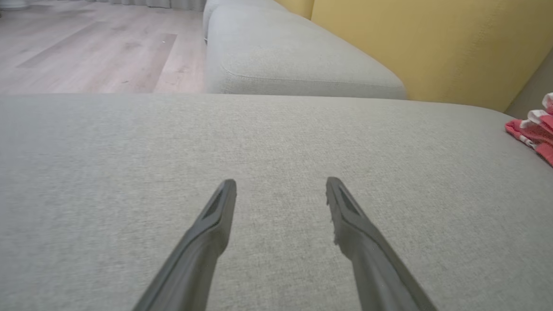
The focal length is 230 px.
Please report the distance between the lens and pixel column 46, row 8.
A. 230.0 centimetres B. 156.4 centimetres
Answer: A.
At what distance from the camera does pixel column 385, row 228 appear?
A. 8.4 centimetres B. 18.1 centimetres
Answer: B.
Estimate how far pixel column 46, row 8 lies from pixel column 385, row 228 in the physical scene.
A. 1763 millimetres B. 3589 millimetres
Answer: B.
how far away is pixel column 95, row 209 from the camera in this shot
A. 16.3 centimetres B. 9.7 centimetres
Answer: A.
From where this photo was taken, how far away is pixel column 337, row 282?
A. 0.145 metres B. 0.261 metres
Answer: A.
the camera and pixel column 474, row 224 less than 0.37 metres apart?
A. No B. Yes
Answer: B.
